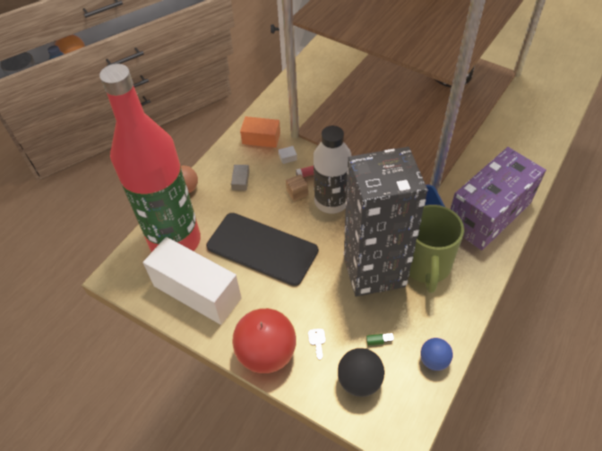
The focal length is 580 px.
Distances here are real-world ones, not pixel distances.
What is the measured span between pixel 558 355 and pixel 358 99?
958mm

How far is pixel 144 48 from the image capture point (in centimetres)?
166.2

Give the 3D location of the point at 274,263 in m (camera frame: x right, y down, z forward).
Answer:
(-0.037, 0.053, 0.808)

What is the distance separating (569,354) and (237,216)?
1098 millimetres

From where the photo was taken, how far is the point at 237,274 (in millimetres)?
810

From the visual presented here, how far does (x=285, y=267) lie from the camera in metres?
0.804

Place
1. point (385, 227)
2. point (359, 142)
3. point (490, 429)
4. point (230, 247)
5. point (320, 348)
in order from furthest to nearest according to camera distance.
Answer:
1. point (490, 429)
2. point (359, 142)
3. point (230, 247)
4. point (320, 348)
5. point (385, 227)

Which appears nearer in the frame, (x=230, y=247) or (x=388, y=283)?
(x=388, y=283)

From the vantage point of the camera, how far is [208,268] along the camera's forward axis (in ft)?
2.440

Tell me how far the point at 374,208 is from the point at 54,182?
63.00 inches

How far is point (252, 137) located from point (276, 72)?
1.373 m

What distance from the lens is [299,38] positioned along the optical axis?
228.7 cm

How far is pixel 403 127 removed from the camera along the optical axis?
96.0 cm

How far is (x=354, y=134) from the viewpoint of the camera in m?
0.954

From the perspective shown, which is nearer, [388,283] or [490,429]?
[388,283]

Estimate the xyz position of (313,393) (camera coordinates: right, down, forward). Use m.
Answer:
(0.016, 0.204, 0.706)

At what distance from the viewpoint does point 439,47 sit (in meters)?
0.744
